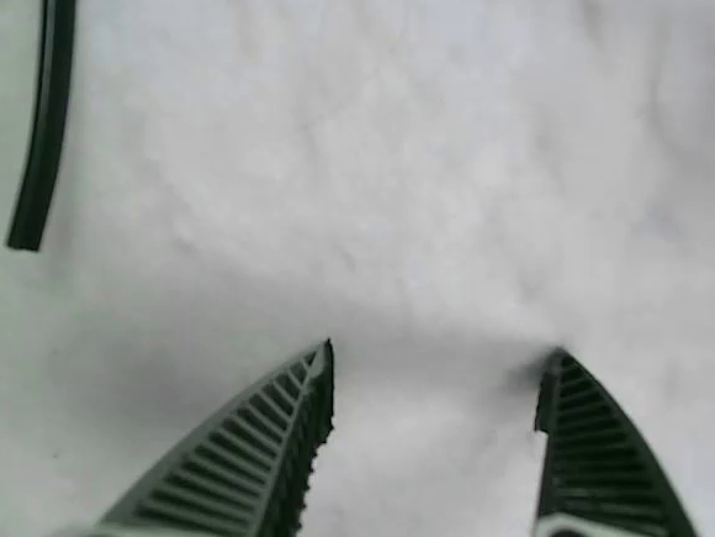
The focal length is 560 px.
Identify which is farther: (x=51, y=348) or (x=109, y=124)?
(x=51, y=348)

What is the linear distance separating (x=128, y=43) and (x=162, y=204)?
1.34 inches

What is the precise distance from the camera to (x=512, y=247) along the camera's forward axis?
0.13 m

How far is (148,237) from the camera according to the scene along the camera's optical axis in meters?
0.13

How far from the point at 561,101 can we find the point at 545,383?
0.06 metres

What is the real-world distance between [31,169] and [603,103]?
0.12m

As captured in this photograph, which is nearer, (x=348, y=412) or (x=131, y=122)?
(x=131, y=122)

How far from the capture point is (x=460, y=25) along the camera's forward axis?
11.1cm

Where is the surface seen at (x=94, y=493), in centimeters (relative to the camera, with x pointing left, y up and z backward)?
(7.3, -6.2, -15.7)

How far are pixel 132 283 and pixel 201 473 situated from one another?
0.06m

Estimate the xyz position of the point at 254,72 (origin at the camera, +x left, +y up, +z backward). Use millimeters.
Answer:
(21, 41, -115)

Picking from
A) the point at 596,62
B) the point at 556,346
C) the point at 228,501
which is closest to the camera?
the point at 228,501

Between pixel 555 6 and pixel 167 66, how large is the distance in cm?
8.0

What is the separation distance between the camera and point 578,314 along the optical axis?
0.13m

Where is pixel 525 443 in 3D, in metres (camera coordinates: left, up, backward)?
(-0.044, -0.045, -0.145)

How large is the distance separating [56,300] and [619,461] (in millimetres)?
128

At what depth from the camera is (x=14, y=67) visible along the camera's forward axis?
0.397ft

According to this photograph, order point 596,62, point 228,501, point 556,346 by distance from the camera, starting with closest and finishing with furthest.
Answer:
point 228,501
point 596,62
point 556,346

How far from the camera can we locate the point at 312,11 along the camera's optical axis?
4.36 inches

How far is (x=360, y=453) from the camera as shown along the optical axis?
0.15 meters

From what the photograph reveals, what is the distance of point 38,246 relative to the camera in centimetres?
12.8

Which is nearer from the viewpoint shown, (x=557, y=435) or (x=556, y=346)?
(x=557, y=435)

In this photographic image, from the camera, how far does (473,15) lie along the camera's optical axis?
110mm
